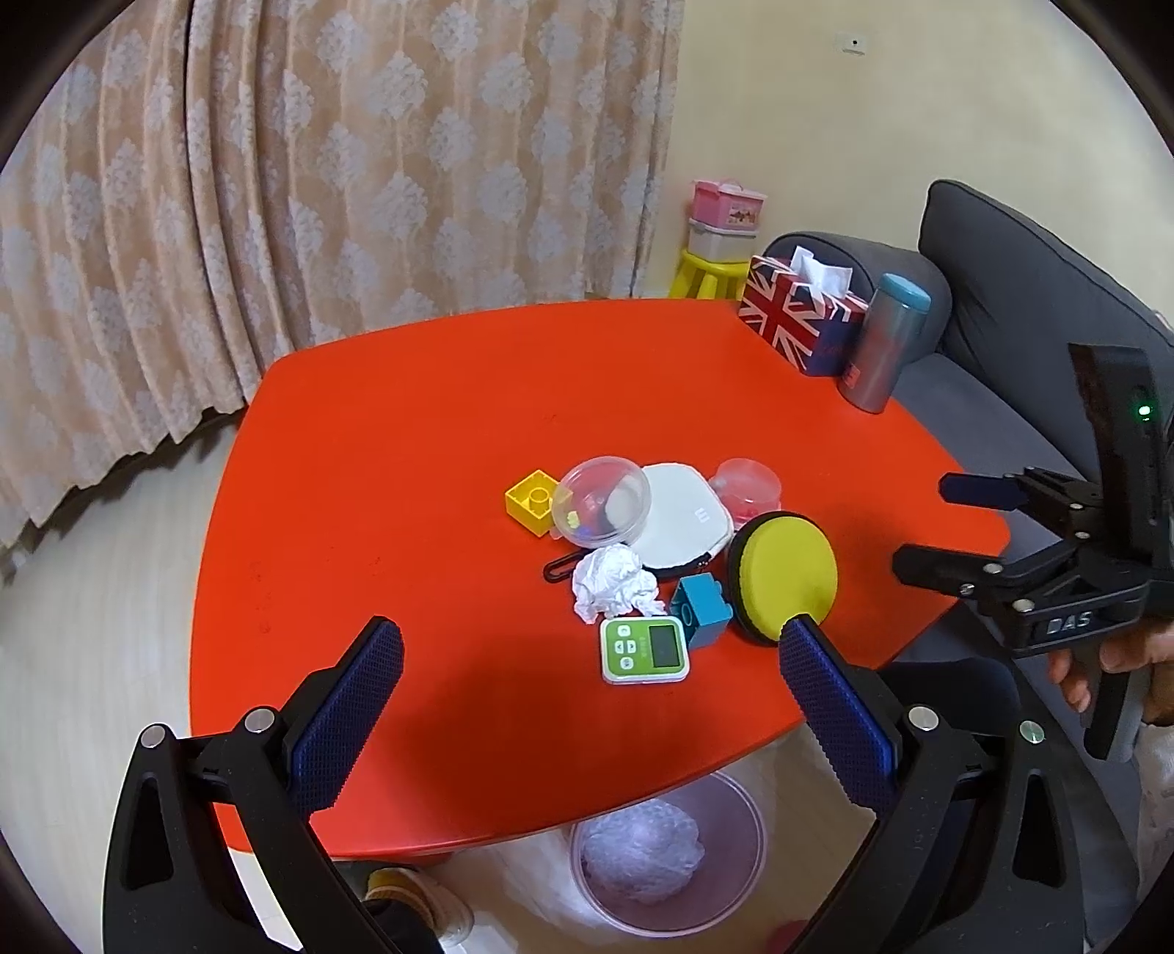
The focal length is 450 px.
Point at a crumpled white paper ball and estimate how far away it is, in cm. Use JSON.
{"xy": [613, 583], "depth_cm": 24.2}
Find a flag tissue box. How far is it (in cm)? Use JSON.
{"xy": [799, 318], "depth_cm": 47.0}
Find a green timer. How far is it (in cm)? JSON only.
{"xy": [644, 649], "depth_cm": 23.6}
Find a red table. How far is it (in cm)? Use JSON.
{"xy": [412, 456], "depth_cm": 33.6}
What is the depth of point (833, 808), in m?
0.549
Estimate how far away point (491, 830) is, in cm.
16.7
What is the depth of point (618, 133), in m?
1.017
